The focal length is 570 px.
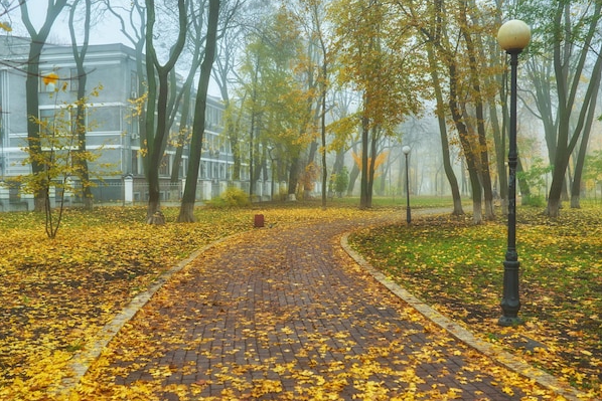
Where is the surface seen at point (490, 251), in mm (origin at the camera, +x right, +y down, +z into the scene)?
(4430, 1198, 13262)

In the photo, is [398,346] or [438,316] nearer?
[398,346]

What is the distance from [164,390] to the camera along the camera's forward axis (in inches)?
196

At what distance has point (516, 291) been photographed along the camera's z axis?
7125 mm

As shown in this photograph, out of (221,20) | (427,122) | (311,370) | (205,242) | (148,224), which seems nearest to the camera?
(311,370)

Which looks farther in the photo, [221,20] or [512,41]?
[221,20]

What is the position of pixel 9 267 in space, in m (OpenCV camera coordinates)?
(-5.73, 1.33, 11.18)

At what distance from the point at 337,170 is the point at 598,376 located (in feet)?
164

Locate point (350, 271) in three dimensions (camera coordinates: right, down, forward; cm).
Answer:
(99, 141, 1123)

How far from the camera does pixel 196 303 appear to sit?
855 cm

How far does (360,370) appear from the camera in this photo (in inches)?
214

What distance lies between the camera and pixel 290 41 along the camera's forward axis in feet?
109

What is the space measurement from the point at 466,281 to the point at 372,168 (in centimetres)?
2476

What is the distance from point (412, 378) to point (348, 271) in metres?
6.02

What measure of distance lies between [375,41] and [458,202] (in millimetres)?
8225

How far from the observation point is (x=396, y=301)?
339 inches

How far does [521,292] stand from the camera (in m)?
8.97

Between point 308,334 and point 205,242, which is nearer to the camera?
point 308,334

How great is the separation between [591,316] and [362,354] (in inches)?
138

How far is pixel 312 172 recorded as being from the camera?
46242 millimetres

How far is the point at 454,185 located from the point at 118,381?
20.8 meters

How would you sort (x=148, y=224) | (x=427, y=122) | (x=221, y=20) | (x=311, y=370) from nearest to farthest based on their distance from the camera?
1. (x=311, y=370)
2. (x=148, y=224)
3. (x=221, y=20)
4. (x=427, y=122)

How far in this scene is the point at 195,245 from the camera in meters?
15.2
